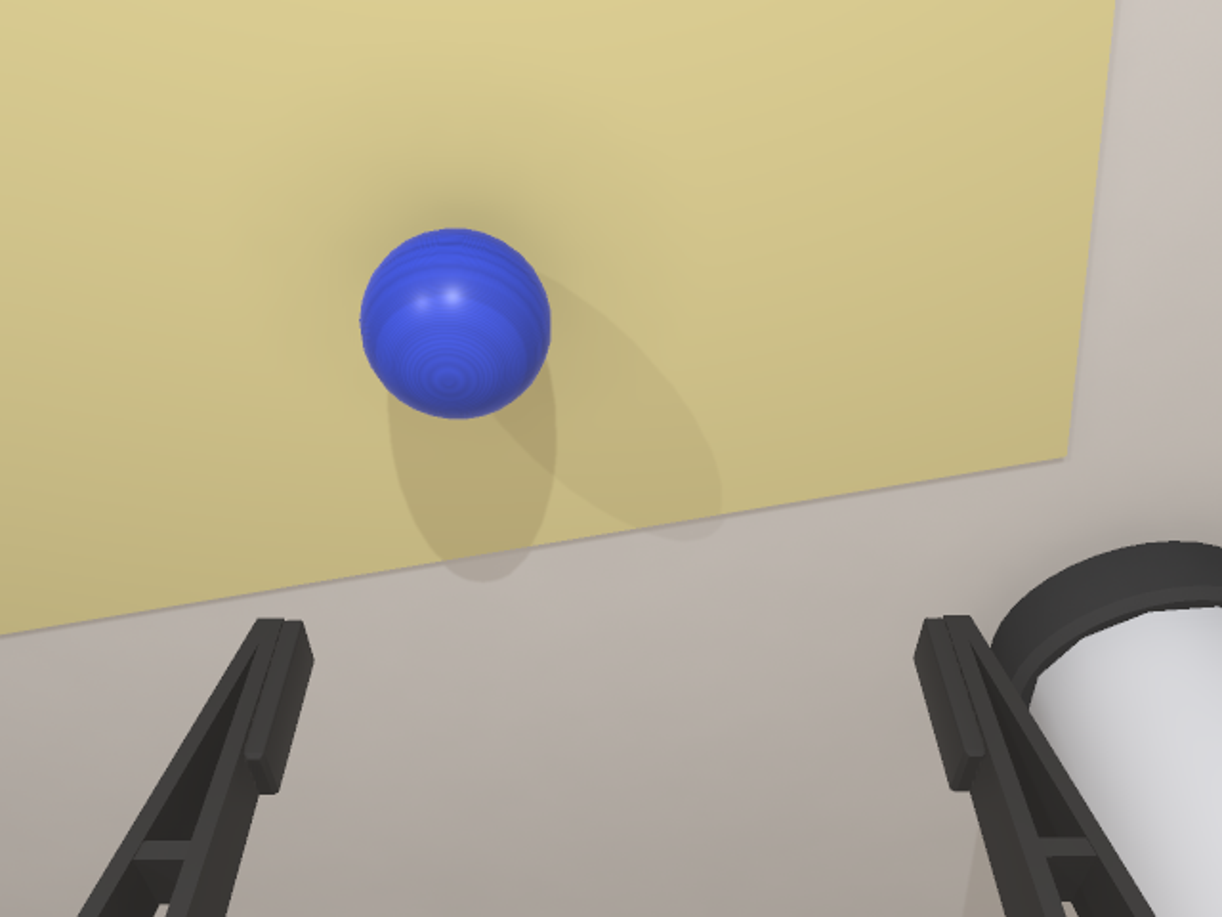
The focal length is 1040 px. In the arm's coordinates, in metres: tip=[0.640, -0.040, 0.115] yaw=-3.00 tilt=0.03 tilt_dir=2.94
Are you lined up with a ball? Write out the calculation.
Ball: at (455, 323)
Where the gripper would land: (593, 129)
Offset right in the picture: about -0.030 m
Offset up in the picture: about -0.024 m
Picture right, in the arm's axes = (cos(yaw), sin(yaw)) = (cos(-3.00), sin(-3.00)) = (-0.990, -0.141)
Picture up, in the arm's axes = (-sin(yaw), cos(yaw)) = (0.141, -0.990)
Move = offset right * picture right + offset up * picture up = -0.030 * (-0.990, -0.141) + (-0.024) * (0.141, -0.990) = (0.026, 0.028) m
Goal = tip + move = (0.640, -0.040) + (0.026, 0.028) = (0.666, -0.012) m
Length of the move = sqrt(0.026^2 + 0.028^2) = 0.038 m
Lined up (within 0.02 m)? 0.038 >= 0.02, so no
